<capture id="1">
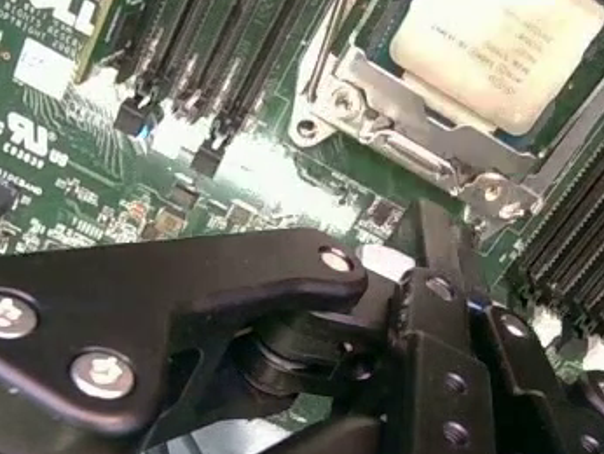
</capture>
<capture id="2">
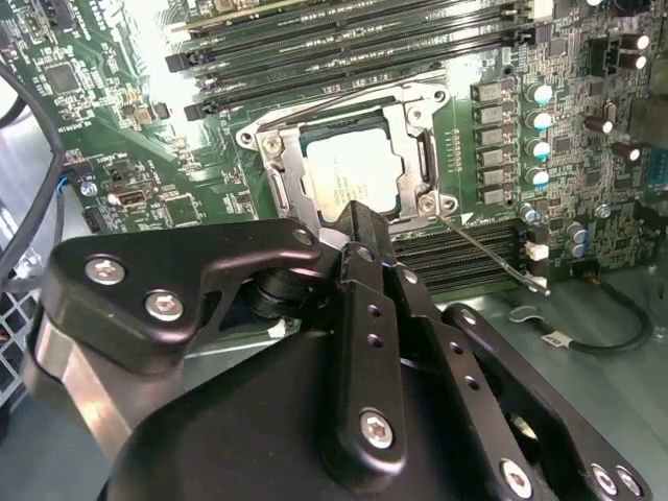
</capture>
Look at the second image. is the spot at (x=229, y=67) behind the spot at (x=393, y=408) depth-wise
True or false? true
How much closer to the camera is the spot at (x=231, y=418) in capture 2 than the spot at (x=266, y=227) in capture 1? 14.6 cm
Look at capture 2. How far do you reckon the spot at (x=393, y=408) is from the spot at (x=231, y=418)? 2.6 cm
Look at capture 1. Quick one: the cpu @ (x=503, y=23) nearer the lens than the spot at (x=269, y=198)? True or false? true
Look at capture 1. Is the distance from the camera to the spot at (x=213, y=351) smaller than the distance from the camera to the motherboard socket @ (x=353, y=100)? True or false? true
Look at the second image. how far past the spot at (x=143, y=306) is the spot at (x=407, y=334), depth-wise 3.7 cm
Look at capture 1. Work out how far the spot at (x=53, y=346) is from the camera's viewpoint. 7.2 cm
